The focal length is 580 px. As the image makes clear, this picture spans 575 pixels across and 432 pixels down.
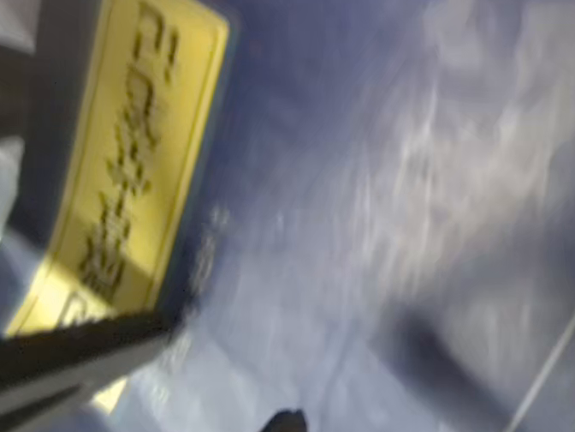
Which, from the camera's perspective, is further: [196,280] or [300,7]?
[196,280]

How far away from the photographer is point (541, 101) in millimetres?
81

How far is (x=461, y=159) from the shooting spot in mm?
94

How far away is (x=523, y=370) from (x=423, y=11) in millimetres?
62

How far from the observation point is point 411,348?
116 millimetres

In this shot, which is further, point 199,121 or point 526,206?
point 199,121

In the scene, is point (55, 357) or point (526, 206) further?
point (55, 357)

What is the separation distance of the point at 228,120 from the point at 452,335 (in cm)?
5.9

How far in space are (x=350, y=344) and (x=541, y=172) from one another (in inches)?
2.23

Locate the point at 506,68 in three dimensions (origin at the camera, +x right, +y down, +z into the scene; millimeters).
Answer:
(33, -21, 82)

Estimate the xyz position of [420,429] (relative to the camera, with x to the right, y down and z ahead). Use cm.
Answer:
(2.7, 4.0, 12.1)

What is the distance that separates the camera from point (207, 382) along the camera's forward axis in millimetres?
158

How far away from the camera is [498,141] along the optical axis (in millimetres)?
88

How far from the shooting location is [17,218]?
17.0 cm

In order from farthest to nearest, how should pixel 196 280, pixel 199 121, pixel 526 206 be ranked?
pixel 196 280 → pixel 199 121 → pixel 526 206

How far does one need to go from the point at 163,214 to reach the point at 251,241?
0.021 meters

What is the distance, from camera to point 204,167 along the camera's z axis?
130 millimetres

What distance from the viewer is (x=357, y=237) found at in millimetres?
115

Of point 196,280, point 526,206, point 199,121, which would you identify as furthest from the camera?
point 196,280

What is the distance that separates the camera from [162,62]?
125 millimetres

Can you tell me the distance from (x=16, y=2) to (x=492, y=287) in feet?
0.499

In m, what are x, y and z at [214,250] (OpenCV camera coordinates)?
(-0.014, 0.006, 0.139)

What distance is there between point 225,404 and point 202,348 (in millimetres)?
14
